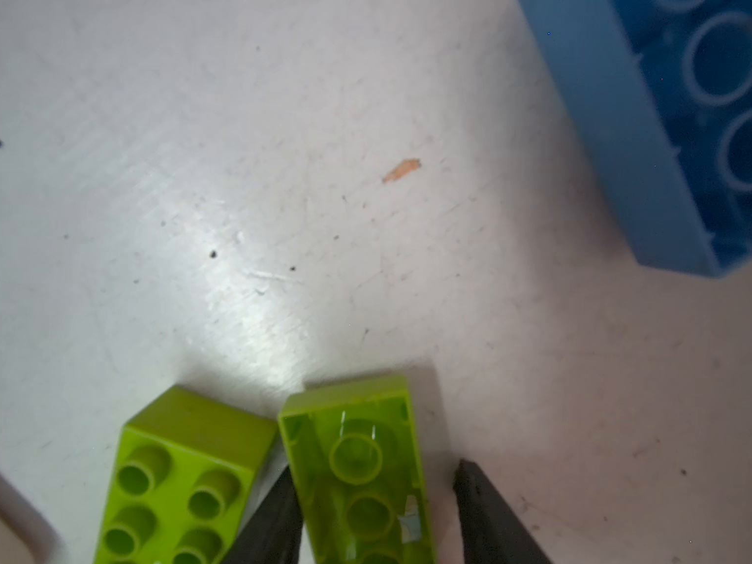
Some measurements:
Operator: Once the image is turned upside down by a half-turn rotation, is the blue brick at (721, 128) on the left or right of the studded brick at (173, 491)?
A) left B) right
Robot: A
Operator: Which side of the gripper, left or right, faces away from the blue brick at (721, 128) in the camera image?
A) left B) right
Robot: A
